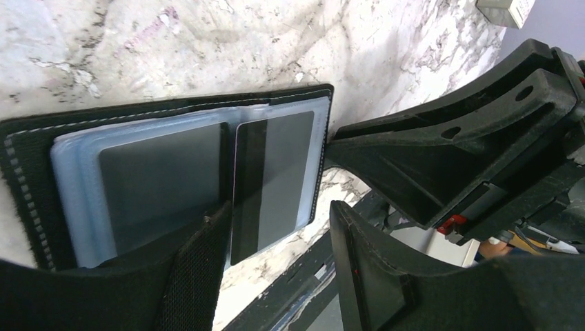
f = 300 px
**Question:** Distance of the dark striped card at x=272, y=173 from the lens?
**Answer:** 16.3 cm.

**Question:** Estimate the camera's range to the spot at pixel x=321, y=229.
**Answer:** 26.1 cm.

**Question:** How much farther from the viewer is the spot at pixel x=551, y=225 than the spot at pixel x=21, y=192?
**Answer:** 5.8 cm.

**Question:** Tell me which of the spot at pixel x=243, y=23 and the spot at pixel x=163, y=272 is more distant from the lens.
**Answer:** The spot at pixel x=243, y=23.

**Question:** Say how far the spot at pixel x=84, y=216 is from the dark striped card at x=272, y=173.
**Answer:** 8.8 cm.

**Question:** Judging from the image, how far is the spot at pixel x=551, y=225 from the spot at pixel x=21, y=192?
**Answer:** 21.7 cm.

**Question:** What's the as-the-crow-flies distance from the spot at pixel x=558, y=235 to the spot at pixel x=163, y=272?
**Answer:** 18.2 cm.

